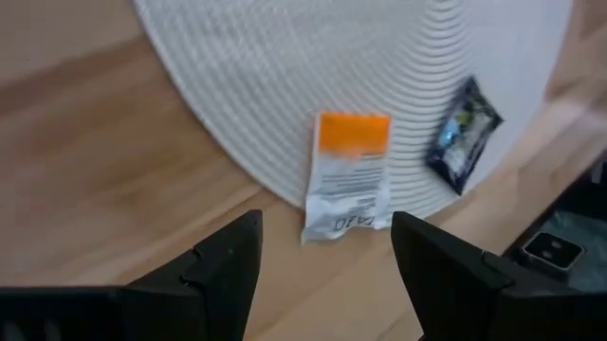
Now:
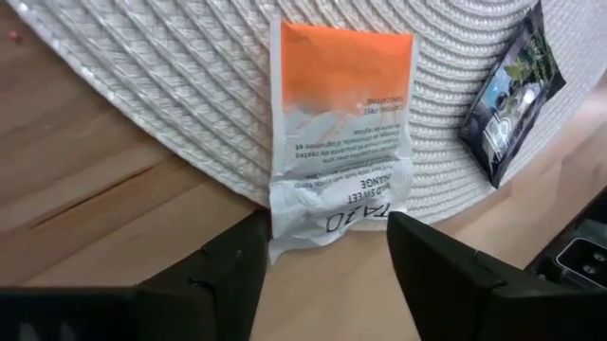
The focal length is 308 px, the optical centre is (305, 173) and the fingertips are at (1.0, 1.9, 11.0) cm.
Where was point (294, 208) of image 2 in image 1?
[318, 211]
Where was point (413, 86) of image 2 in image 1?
[393, 137]
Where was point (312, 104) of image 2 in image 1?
[332, 155]
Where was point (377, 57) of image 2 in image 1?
[369, 130]
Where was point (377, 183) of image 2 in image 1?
[367, 202]
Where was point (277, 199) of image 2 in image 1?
[310, 205]
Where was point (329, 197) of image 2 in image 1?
[338, 207]
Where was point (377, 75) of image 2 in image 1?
[369, 139]
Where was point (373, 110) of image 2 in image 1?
[366, 159]
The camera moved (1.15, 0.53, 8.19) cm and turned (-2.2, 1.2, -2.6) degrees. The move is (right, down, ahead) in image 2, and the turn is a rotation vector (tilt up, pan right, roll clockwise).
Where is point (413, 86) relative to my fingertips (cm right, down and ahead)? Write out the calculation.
Match in image 1: (393, 137)
Lens distortion: small
With the camera's turn undone = (393, 137) rotated by (2.2, -1.2, 2.6) degrees = (388, 129)
Parallax in y = 129 - 86 = 43 px
Pixels from centre = 129 - 173 = -44 px
Depth = (focal length * move down - pixels from centre * move ahead) / parallax = (308 * 0.53 - (-44) * 8.19) / 43 = (163.24 - (-360.36)) / 43 = 523.6 / 43 = 12.2 cm
Right of the camera = (x - centre x) * depth / focal length = (413 - 305) * 12.2 / 308 = 4.3 cm
Down from the camera = (y - centre y) * depth / focal length = (86 - 173) * 12.2 / 308 = -3.4 cm
Offset = (right, down, depth) - fingertips = (4.3, -3.4, 12.2) - (1.0, 1.9, 11.0) = (3.3, -5.3, 1.2) cm
If I closed now, would that point be between the fingertips? no
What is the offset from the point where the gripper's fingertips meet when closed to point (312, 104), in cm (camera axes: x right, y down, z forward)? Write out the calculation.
Match in image 1: (332, 155)
Lens distortion: small
With the camera's turn undone = (332, 155) rotated by (2.2, -1.2, 2.6) degrees = (327, 144)
Parallax in y = 144 - 104 = 40 px
Pixels from centre = 144 - 173 = -29 px
Depth = (focal length * move down - pixels from centre * move ahead) / parallax = (308 * 0.53 - (-29) * 8.19) / 40 = (163.24 - (-237.51)) / 40 = 400.75 / 40 = 10.0 cm
Right of the camera = (x - centre x) * depth / focal length = (312 - 305) * 10.0 / 308 = 0.2 cm
Down from the camera = (y - centre y) * depth / focal length = (104 - 173) * 10.0 / 308 = -2.2 cm
Offset = (right, down, depth) - fingertips = (0.2, -2.2, 10.0) - (1.0, 1.9, 11.0) = (-0.8, -4.1, -1.0) cm
If I closed now, would that point be between the fingertips? no
